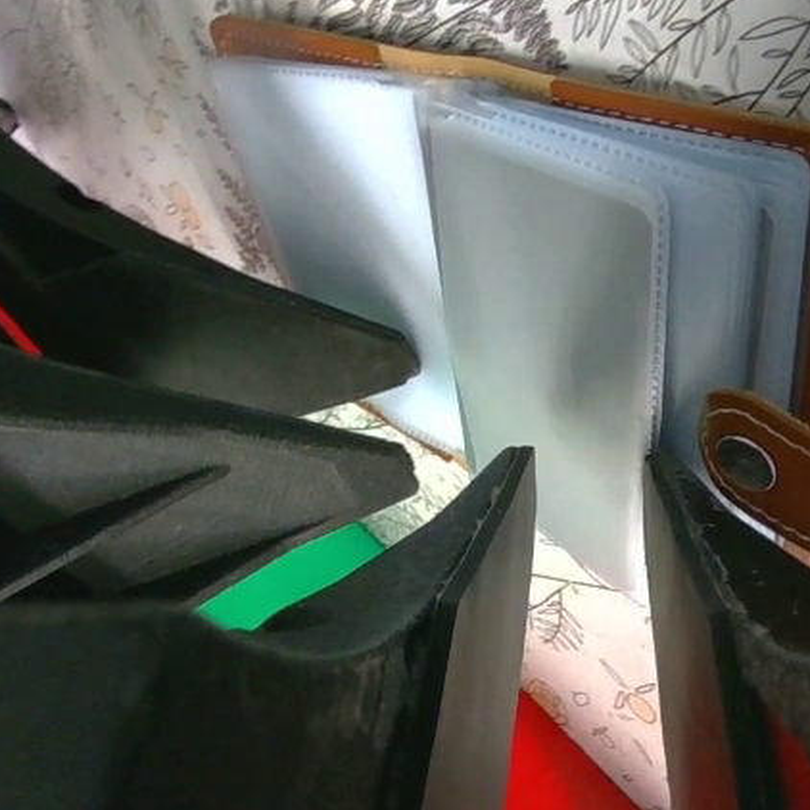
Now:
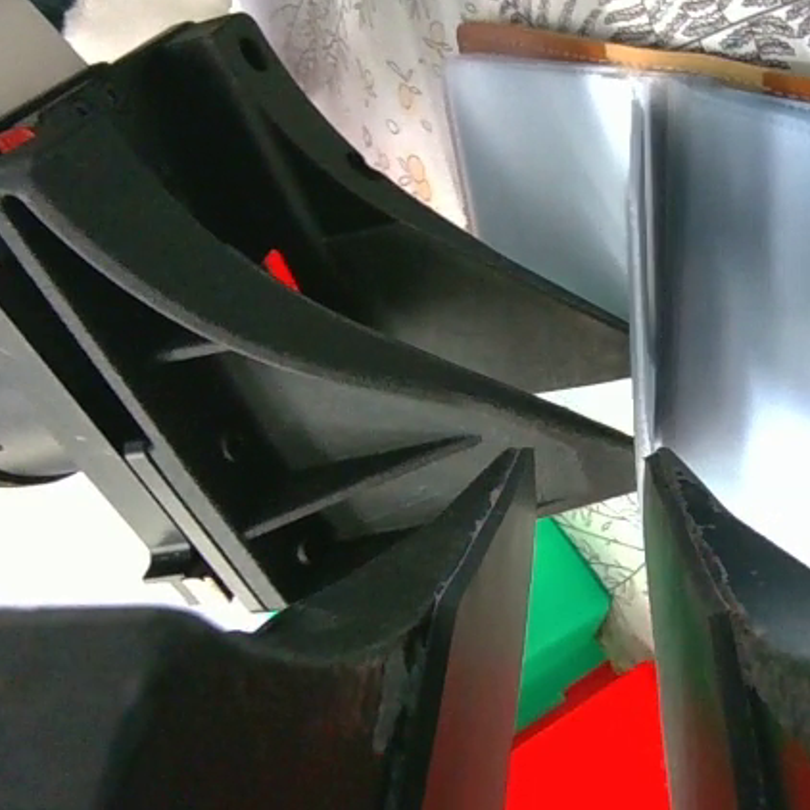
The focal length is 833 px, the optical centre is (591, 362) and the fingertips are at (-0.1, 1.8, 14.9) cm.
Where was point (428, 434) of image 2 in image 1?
[170, 471]
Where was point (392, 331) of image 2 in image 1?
[134, 366]
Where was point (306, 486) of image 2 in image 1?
[38, 547]
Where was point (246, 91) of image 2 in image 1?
out of view
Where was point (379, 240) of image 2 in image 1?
[104, 274]
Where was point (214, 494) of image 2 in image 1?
out of view
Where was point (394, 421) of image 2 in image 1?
[128, 462]
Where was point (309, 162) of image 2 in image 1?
[6, 198]
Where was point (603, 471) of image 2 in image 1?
[367, 482]
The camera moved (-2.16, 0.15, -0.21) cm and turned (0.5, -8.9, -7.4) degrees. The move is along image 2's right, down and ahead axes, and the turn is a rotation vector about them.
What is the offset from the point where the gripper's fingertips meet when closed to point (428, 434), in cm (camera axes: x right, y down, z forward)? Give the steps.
Same point in image 1: (170, 471)
Lens distortion: small
With the camera's turn undone = (170, 471) rotated by (-0.5, 8.9, 7.4) degrees = (311, 428)
Disparity in x = 311 - 428 = -117 px
Pixels from centre = 311 - 591 = -280 px
Depth = (focal length × move right - pixels from centre × move ahead) / disparity = (833 × (-2.16) - (-280) × (-0.21)) / (-117) = (-1799.28 - 58.8) / (-117) = -1858.08 / (-117) = 15.9 cm
Right of the camera = (x - centre x) × depth / focal length = (428 - 591) × 15.9 / 833 = -3.1 cm
Down from the camera = (y - centre y) × depth / focal length = (434 - 362) × 15.9 / 833 = 1.4 cm
From the fingertips = (right, down, depth) - fingertips = (-3.1, 1.4, 15.9) - (-0.1, 1.8, 14.9) = (-3.0, -0.4, 1.0) cm
Would the fingertips close on that exact spot? maybe
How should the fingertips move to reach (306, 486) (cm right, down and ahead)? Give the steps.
Same point in image 1: (38, 547)
Lens distortion: small
With the camera's turn undone = (38, 547) rotated by (-0.5, 8.9, 7.4) degrees = (190, 480)
Disparity in x = 190 - 306 = -116 px
Pixels from centre = 190 - 591 = -401 px
Depth = (focal length × move right - pixels from centre × move ahead) / disparity = (833 × (-2.16) - (-401) × (-0.21)) / (-116) = (-1799.28 - 84.21) / (-116) = -1883.49 / (-116) = 16.2 cm
Right of the camera = (x - centre x) × depth / focal length = (306 - 591) × 16.2 / 833 = -5.5 cm
Down from the camera = (y - centre y) × depth / focal length = (486 - 362) × 16.2 / 833 = 2.4 cm
From the fingertips = (right, down, depth) - fingertips = (-5.5, 2.4, 16.2) - (-0.1, 1.8, 14.9) = (-5.4, 0.6, 1.3) cm
Would the fingertips close on that exact spot? no
